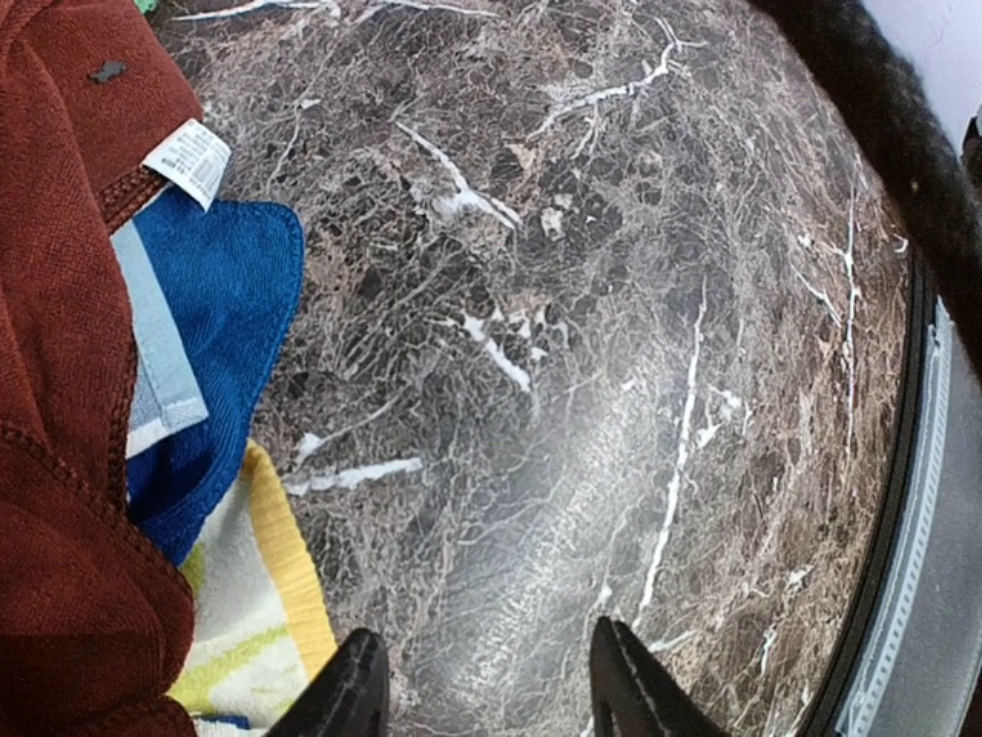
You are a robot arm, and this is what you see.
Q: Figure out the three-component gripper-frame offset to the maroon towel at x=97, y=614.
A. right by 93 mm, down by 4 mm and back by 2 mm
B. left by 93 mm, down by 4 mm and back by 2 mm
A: B
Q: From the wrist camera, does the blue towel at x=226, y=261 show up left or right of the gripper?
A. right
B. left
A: B
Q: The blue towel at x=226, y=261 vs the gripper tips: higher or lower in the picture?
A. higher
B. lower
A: A
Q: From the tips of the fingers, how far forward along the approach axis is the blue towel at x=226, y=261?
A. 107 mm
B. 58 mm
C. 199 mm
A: A
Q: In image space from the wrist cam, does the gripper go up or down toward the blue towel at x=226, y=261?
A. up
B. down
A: A
